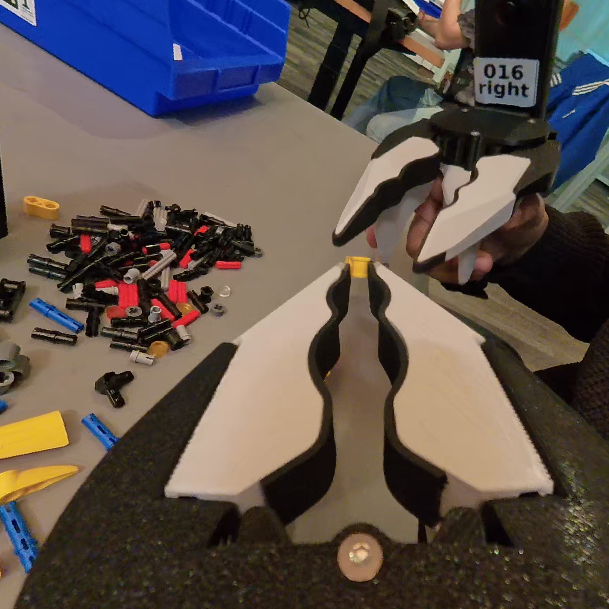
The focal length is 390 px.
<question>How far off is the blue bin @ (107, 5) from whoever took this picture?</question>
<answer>13 inches.</answer>
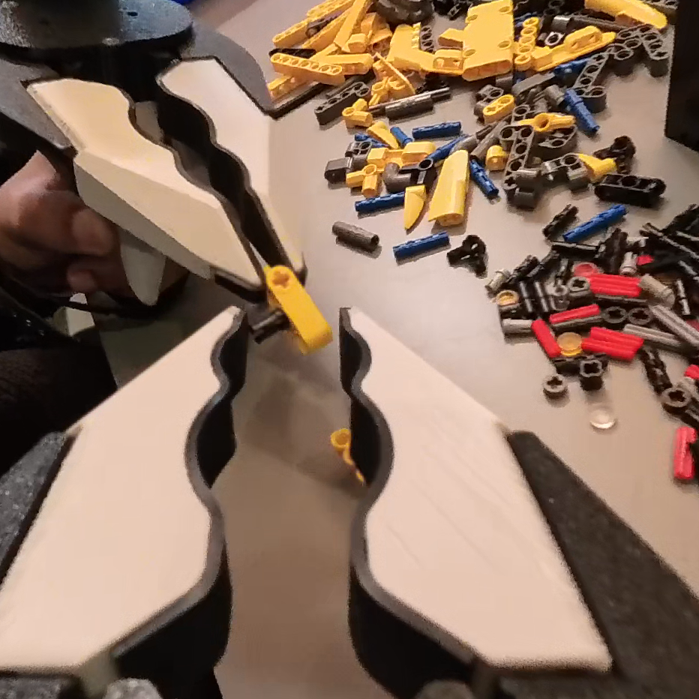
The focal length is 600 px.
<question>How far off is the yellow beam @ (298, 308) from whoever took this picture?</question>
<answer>6 inches.</answer>
